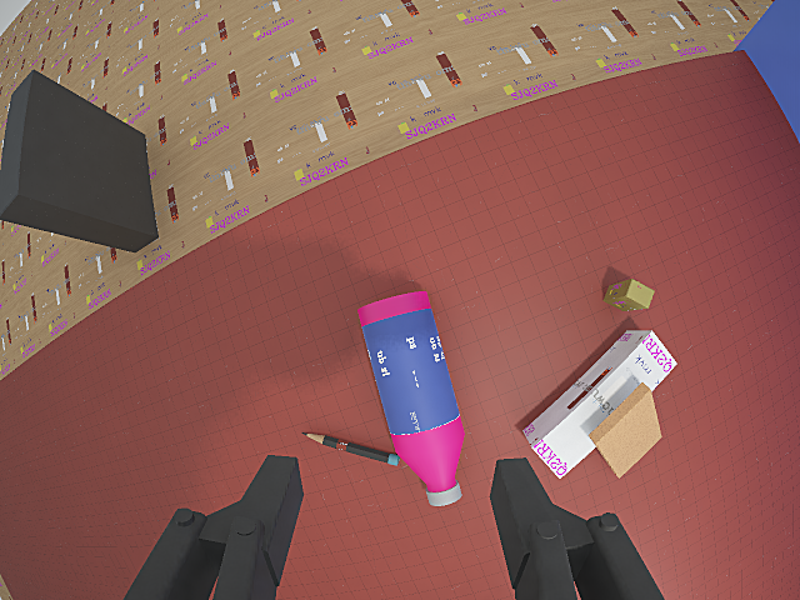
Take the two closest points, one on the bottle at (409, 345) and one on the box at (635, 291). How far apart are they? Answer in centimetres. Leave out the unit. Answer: 16
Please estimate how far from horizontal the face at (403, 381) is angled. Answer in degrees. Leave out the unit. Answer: 6
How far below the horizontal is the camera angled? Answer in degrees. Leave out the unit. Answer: 80
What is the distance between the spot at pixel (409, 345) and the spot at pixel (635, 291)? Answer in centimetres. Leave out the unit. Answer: 19
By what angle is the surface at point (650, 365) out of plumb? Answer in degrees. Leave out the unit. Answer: 90
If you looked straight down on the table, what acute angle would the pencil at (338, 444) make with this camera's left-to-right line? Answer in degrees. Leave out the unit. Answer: 12
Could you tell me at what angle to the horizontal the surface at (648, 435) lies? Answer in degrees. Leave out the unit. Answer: 43
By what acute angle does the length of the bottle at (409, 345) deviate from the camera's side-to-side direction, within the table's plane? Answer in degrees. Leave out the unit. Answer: 75
